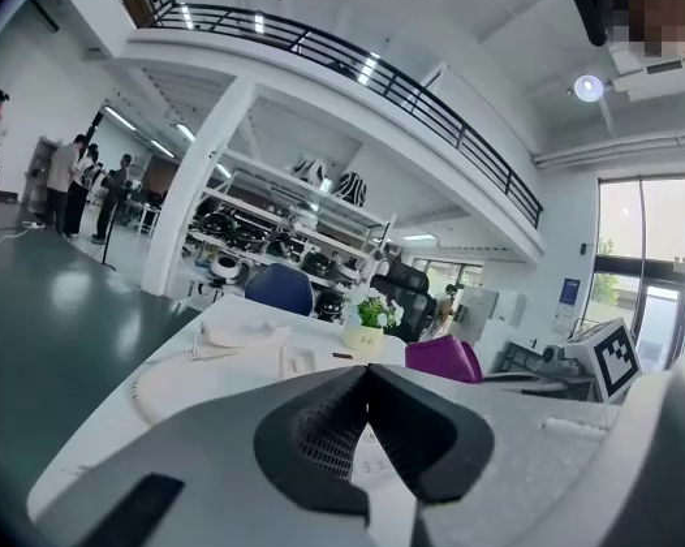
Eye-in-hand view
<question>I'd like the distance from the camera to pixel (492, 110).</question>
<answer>2.33 metres</answer>
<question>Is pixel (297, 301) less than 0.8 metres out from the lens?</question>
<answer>No</answer>
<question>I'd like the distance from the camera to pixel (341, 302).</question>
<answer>2.19 metres</answer>
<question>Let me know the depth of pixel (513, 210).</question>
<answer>2.23 metres</answer>
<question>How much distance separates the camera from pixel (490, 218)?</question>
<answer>2.22 metres</answer>
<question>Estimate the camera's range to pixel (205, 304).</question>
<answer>2.12 metres</answer>
